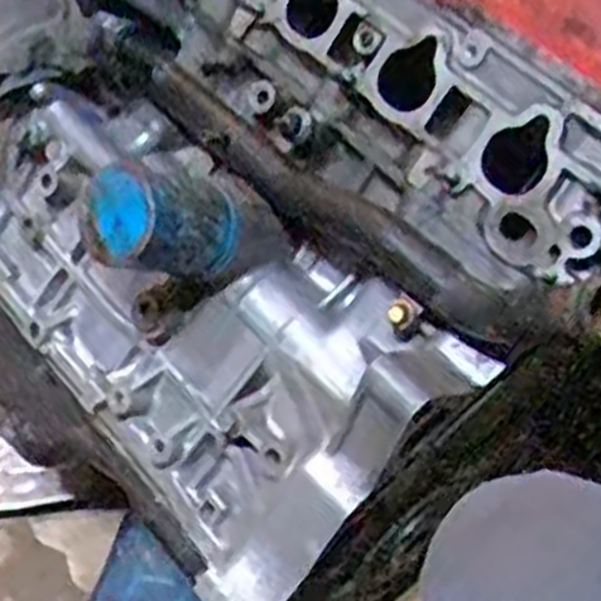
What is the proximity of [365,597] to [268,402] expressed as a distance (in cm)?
17.7

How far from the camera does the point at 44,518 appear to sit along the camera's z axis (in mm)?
932

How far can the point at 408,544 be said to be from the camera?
0.689 metres

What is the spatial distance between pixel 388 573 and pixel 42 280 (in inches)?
13.41

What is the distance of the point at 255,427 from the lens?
0.650 metres

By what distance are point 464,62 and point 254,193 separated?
17.0 cm

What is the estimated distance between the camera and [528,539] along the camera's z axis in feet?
1.381

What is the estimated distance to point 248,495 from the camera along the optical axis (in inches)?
25.37

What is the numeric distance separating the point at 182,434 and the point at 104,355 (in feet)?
0.322

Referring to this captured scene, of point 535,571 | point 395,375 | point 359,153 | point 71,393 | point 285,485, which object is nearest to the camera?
point 535,571

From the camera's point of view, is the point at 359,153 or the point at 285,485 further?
the point at 359,153

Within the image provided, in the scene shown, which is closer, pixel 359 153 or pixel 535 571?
pixel 535 571

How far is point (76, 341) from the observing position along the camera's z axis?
0.745 m

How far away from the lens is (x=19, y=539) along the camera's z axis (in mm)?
919

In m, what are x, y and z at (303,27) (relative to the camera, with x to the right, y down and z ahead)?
(0.002, -0.182, 0.668)

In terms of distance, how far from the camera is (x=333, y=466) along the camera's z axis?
56.8 centimetres

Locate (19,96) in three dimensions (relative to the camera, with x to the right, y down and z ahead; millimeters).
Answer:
(-207, -150, 737)

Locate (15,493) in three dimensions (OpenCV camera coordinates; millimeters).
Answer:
(-272, 184, 941)

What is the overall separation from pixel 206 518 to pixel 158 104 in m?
0.300

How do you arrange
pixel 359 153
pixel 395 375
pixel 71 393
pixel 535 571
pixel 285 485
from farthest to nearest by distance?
pixel 71 393, pixel 359 153, pixel 285 485, pixel 395 375, pixel 535 571

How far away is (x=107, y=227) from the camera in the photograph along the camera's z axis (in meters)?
0.605

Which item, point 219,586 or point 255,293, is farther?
point 255,293

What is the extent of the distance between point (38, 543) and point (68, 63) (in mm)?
449
